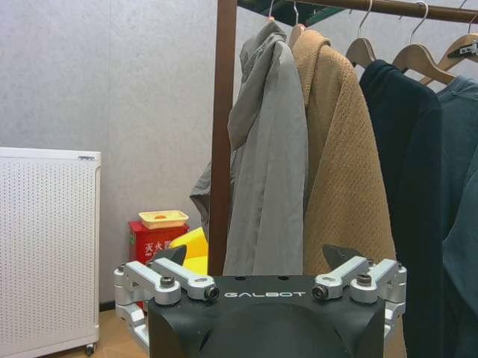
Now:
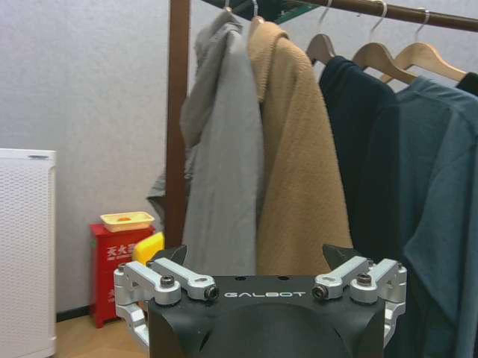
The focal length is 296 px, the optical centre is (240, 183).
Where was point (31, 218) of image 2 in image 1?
[80, 214]
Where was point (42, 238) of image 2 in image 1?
[89, 232]
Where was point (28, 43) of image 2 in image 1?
[78, 53]
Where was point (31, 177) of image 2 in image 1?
[80, 177]
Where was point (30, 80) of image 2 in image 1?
[79, 87]
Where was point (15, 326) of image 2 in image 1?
[65, 312]
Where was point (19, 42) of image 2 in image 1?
[70, 52]
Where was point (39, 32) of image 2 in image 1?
[87, 42]
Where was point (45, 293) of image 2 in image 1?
[91, 284]
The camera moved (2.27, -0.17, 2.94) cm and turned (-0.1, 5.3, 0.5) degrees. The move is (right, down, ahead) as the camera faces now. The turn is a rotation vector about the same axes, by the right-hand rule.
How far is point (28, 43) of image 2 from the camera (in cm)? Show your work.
Same point in image 1: (78, 53)
Lens distortion: small
Corrected for the turn = (78, 53) rotated by (0.1, -5.3, -0.5) degrees = (39, 46)
Parallax in x = 39 - 28 = 11 px
Pixels from centre = 39 - 240 = -201 px
Depth = (focal length · move right - pixels from centre · move ahead) / parallax = (296 · 2.27 - (-201) · 2.94) / 11 = (671.92 - (-590.94)) / 11 = 1262.86 / 11 = 114.8 cm
